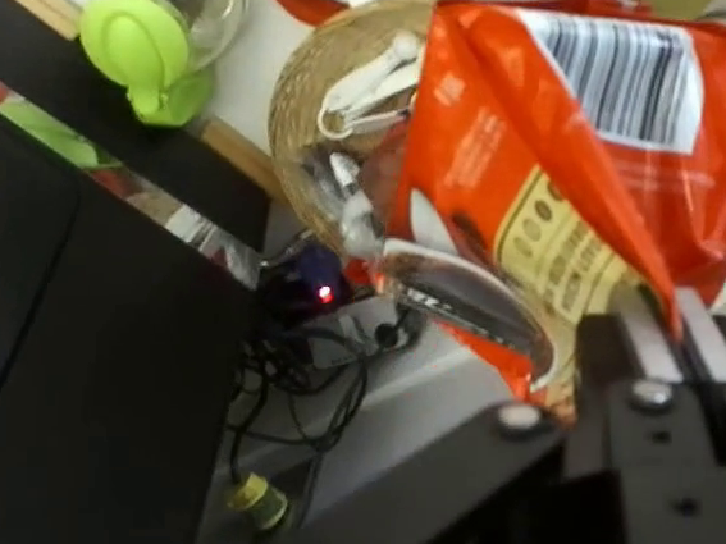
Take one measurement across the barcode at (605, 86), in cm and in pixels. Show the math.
Physical size ≈ 2.2 cm
Edges: (600, 133), (614, 20)
Size in the image = sqrt((614 - 600)^2 + (133 - 20)^2) = 114 px
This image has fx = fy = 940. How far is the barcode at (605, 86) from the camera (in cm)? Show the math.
Distance from the camera = focal length * physical size / size in the image = 940 * 2.2 / 114 = 18.1 cm
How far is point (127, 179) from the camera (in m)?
0.713
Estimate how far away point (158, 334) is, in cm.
67.1
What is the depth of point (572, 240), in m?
0.169
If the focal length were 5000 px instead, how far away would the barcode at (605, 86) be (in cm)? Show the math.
Distance from the camera = focal length * physical size / size in the image = 5000 * 2.2 / 114 = 96.5 cm
